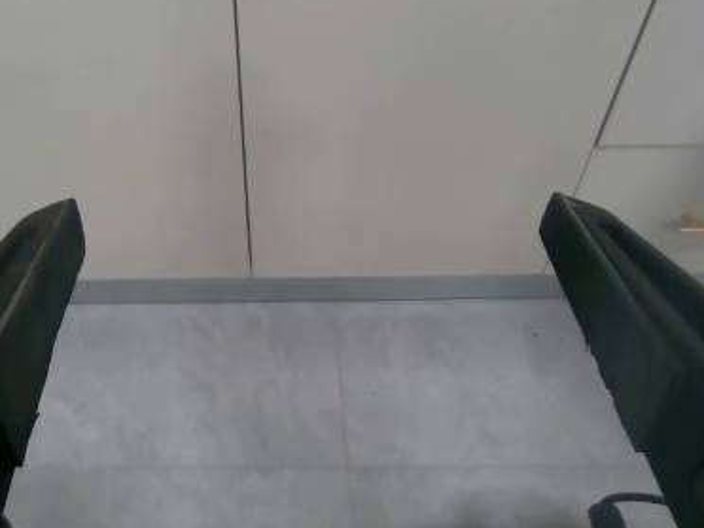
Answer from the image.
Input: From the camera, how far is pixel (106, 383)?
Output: around 892 mm
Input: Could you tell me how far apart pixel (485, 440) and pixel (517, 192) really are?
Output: around 341 mm
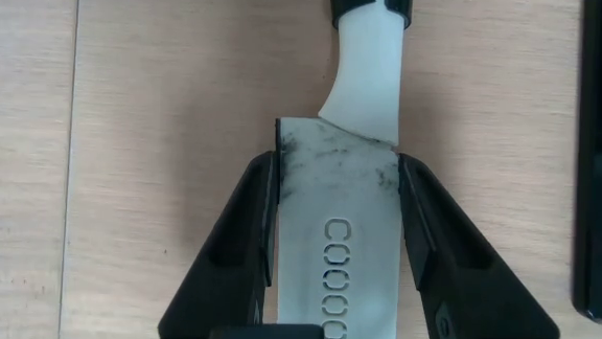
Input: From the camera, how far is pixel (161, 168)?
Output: around 150 mm
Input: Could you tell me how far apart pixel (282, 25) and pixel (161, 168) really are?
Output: around 83 mm
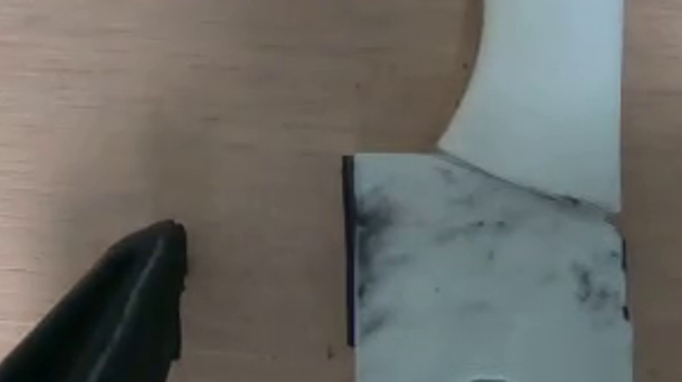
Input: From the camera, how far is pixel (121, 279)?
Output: around 114 mm
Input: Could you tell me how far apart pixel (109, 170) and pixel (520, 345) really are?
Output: around 87 mm
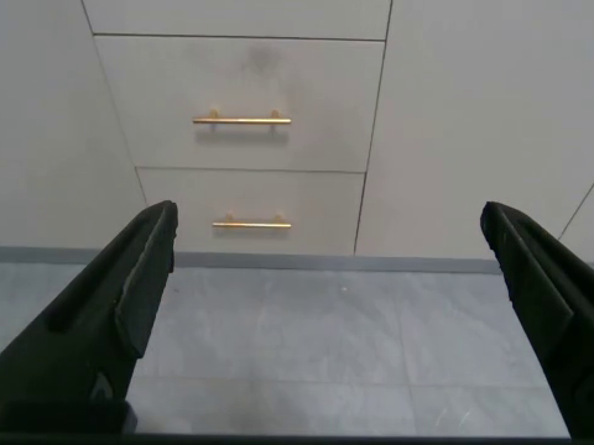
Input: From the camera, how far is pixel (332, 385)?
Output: around 790 mm
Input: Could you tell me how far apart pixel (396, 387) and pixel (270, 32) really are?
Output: around 674 mm
